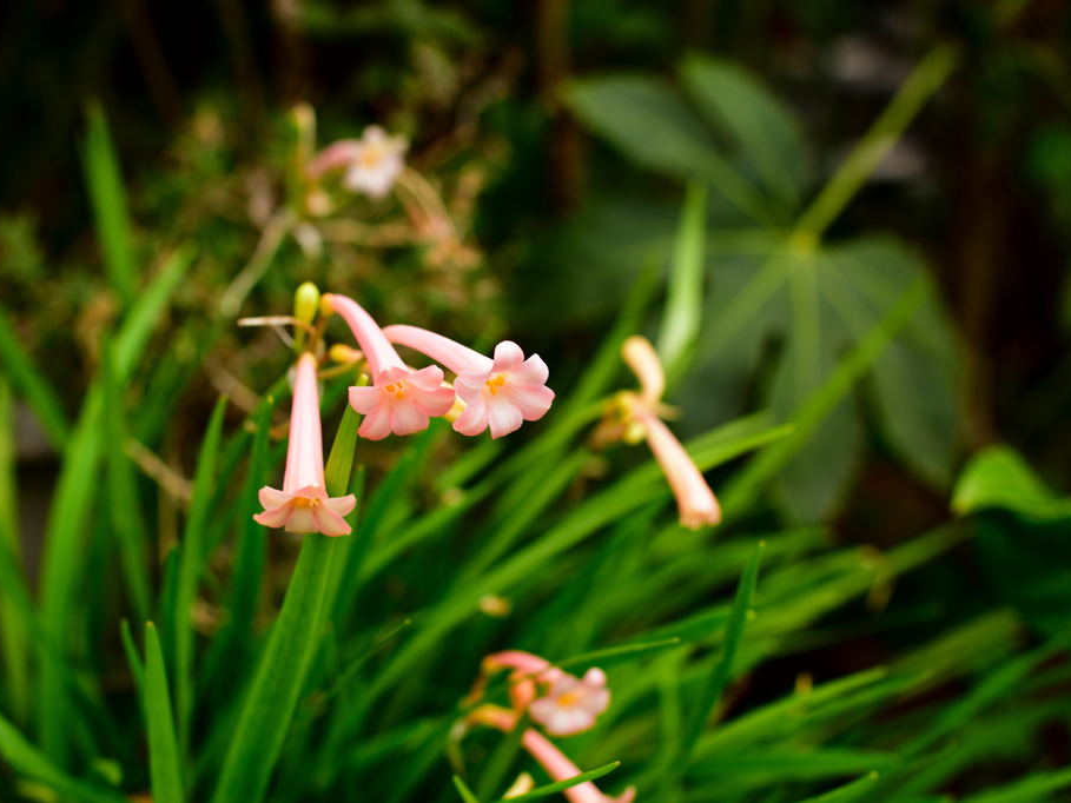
Tell me the width of the grass-like green leaf seen at (288, 649) in the real world.
Answer: 12mm
What width must the gripper clear to close on the glossy green leaf seen at (107, 204)?
Answer: 13mm
I want to know how far the glossy green leaf seen at (107, 204) is from the grass-like green leaf seen at (288, 649).
Answer: 213mm
How far off is the grass-like green leaf seen at (288, 649) from whoever took this picture?
Answer: 350mm
